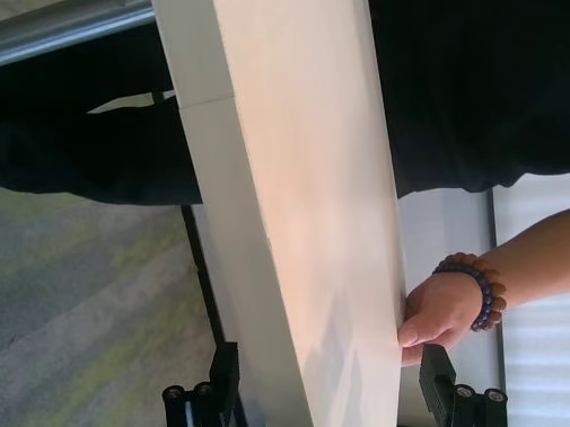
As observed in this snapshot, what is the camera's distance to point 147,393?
1.266m

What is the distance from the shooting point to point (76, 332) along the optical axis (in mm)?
1054

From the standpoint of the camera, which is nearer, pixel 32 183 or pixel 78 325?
pixel 32 183

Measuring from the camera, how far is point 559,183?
1194mm

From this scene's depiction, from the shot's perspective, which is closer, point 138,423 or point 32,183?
point 32,183

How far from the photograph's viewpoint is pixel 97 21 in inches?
12.11

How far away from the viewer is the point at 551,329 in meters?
1.298

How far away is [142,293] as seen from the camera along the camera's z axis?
4.297ft

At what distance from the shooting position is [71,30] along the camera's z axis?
1.031 feet

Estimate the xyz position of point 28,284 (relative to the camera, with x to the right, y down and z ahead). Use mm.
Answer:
(-545, 152, 951)

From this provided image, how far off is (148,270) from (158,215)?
0.187 metres

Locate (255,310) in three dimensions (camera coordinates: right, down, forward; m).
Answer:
(-0.008, 0.027, 0.121)

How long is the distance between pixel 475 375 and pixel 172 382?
990mm

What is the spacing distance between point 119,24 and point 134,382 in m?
1.139

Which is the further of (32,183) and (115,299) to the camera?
(115,299)

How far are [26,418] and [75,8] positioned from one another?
90.1cm

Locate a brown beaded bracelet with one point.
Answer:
(497, 293)

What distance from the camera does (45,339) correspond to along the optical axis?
0.971 meters
